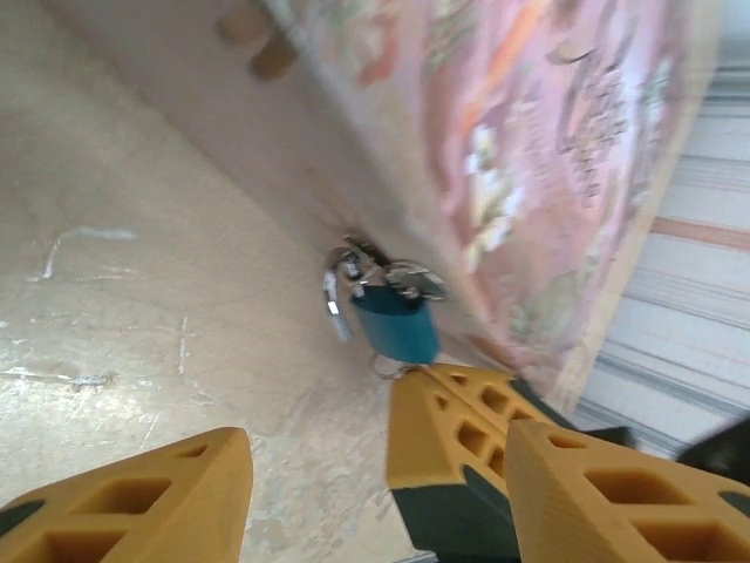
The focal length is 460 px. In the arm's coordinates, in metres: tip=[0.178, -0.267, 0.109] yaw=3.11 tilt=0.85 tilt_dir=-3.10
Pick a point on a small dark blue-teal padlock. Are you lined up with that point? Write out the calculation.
Small dark blue-teal padlock: pixel (396, 321)
Spot straight below the gripper: (158, 305)
Gap right in the picture ≈ 0.041 m
Gap up in the picture ≈ 0.002 m
Picture right, in the arm's axes = (cos(yaw), sin(yaw)) = (cos(3.11), sin(3.11)) = (-1.000, 0.032)
Picture up, in the arm's axes = (-sin(yaw), cos(yaw)) = (-0.032, -1.000)
Move = gap right * picture right + gap up * picture up = 0.041 * (-1.000, 0.032) + 0.002 * (-0.032, -1.000) = (-0.041, -0.001) m
Goal = tip + move = (0.178, -0.267) + (-0.041, -0.001) = (0.137, -0.268) m
Distance to move = sqrt((-0.041)^2 + (-0.001)^2) = 0.041 m
Lined up (within 0.02 m)? 0.041 >= 0.02, so no
